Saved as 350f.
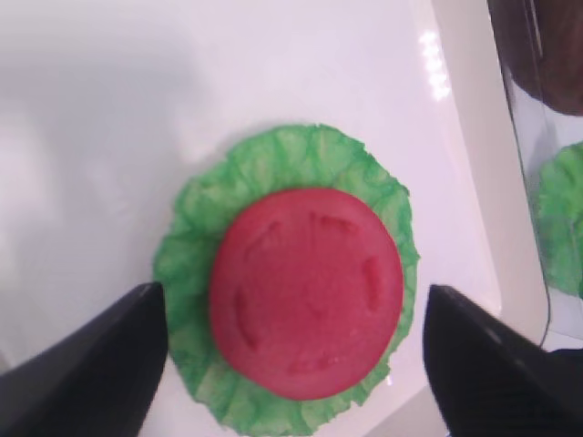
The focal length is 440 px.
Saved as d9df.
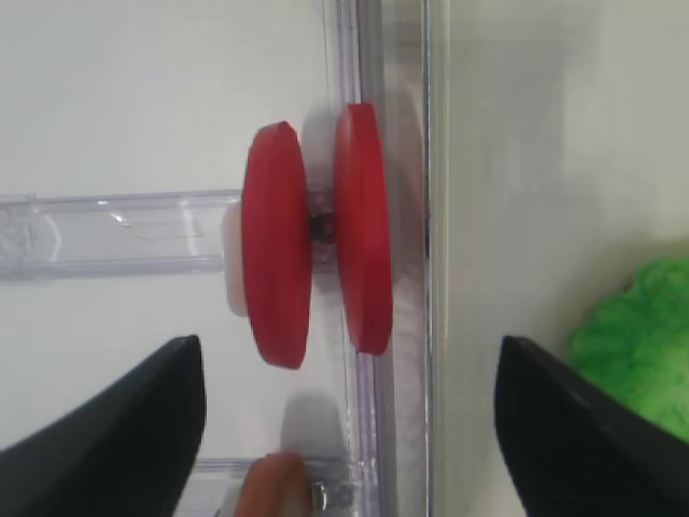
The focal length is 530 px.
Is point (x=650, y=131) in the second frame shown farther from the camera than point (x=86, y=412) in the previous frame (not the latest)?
yes
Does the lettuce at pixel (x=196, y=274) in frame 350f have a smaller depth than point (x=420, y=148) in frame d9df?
yes
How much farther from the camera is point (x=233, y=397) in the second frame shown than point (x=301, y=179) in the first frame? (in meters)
0.075 metres
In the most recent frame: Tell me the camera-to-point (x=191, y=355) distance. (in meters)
0.109 metres
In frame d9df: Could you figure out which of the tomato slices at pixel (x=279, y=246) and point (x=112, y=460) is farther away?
the tomato slices at pixel (x=279, y=246)
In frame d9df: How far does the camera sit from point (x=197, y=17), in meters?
0.207 metres
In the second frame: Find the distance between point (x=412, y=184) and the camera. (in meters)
0.215 metres
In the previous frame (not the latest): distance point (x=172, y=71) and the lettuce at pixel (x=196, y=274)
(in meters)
0.075 metres
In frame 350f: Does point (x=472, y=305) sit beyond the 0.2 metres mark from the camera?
no
